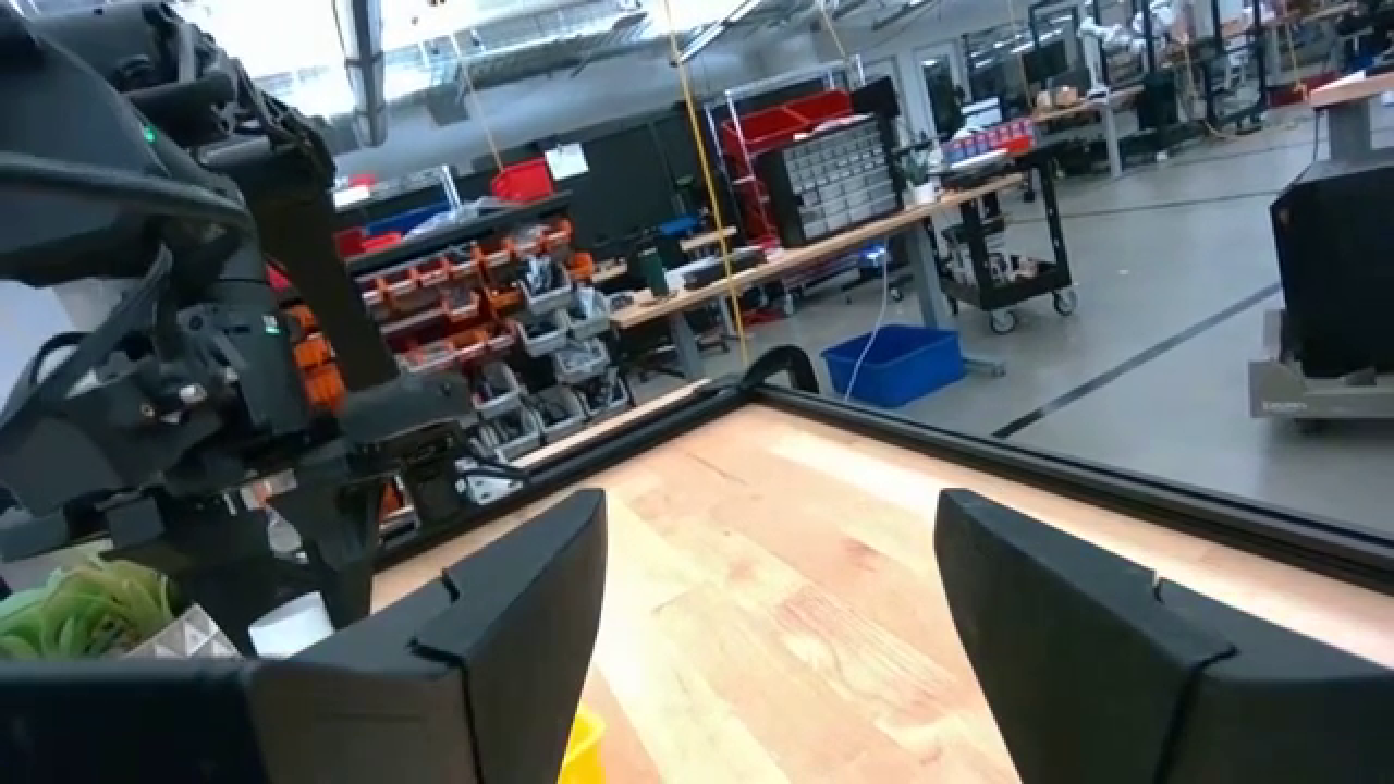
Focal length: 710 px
**Question:** Determine whether the basket @ [911, 366] is narrower than 0.8 m. Reply YES or NO.
**Answer:** YES

**Question:** How far away from the viewer does the basket @ [911, 366] sit? A rough figure will do.
**Answer:** approximately 2.9 m

